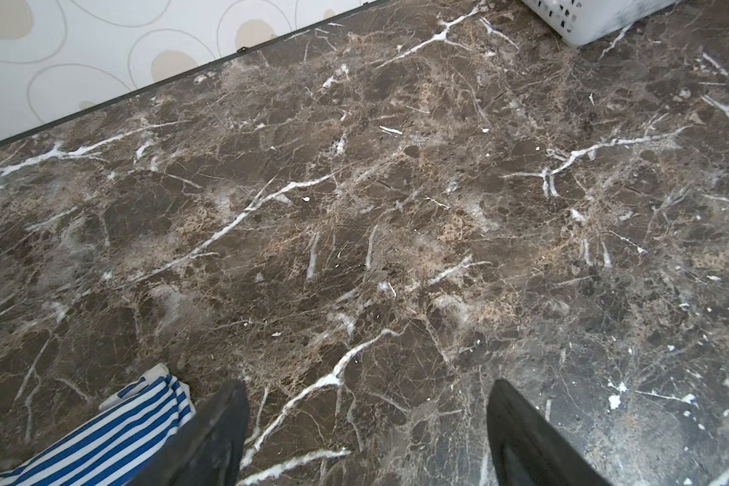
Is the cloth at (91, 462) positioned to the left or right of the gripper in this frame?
left
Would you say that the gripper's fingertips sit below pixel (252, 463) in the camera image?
no
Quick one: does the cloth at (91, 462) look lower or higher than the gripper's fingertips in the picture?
lower
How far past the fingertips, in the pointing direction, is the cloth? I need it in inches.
1.9 inches
